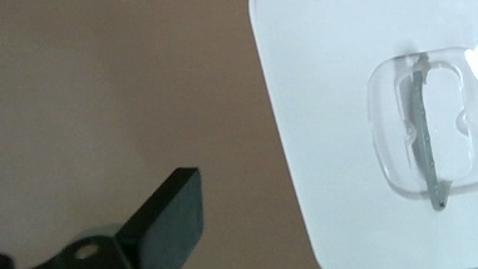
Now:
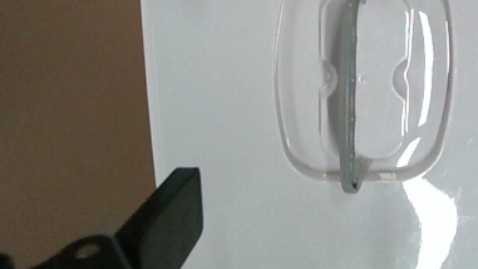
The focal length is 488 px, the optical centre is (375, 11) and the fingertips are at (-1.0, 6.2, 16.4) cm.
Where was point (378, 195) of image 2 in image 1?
[461, 204]
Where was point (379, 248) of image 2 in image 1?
[469, 240]
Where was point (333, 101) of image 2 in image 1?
[415, 147]
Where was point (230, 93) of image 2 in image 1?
[343, 153]
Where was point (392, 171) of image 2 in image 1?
[468, 186]
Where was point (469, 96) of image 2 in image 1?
out of view
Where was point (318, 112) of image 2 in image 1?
[406, 154]
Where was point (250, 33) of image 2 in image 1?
[349, 111]
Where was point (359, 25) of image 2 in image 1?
[424, 97]
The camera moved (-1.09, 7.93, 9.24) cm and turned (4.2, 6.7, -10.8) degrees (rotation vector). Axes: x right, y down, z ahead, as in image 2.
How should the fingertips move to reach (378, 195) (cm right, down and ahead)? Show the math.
Same point in image 1: (461, 204)
Lens distortion: small
Corrected for the turn = (461, 204) rotated by (-4.2, -6.7, 10.8) degrees = (363, 252)
Disparity in y = 252 − 195 = 57 px
Pixels from centre = 252 − 11 = 241 px
Depth = (focal length × move down − pixels from centre × move ahead) / disparity = (488 × 7.93 − 241 × 9.24) / 57 = (3869.84 − 2226.84) / 57 = 1643 / 57 = 28.8 cm
Right of the camera = (x − centre x) × depth / focal length = (378 − 375) × 28.8 / 488 = 0.2 cm
Down from the camera = (y − centre y) × depth / focal length = (195 − 11) × 28.8 / 488 = 10.9 cm
Offset = (right, down, depth) − fingertips = (0.2, 10.9, 28.8) − (-1.0, 6.2, 16.4) = (1.2, 4.7, 12.4) cm
Would closing now pinch that exact spot? no
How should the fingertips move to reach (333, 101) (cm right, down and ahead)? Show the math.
Same point in image 1: (415, 147)
Lens distortion: small
Corrected for the turn = (415, 147) rotated by (-4.2, -6.7, 10.8) degrees = (328, 186)
Disparity in y = 186 − 101 = 85 px
Pixels from centre = 186 − 11 = 175 px
Depth = (focal length × move down − pixels from centre × move ahead) / disparity = (488 × 7.93 − 175 × 9.24) / 85 = (3869.84 − 1617) / 85 = 2252.84 / 85 = 26.5 cm
Right of the camera = (x − centre x) × depth / focal length = (333 − 375) × 26.5 / 488 = -2.3 cm
Down from the camera = (y − centre y) × depth / focal length = (101 − 11) × 26.5 / 488 = 4.9 cm
Offset = (right, down, depth) − fingertips = (-2.3, 4.9, 26.5) − (-1.0, 6.2, 16.4) = (-1.3, -1.3, 10.1) cm
Would closing now pinch that exact spot? no
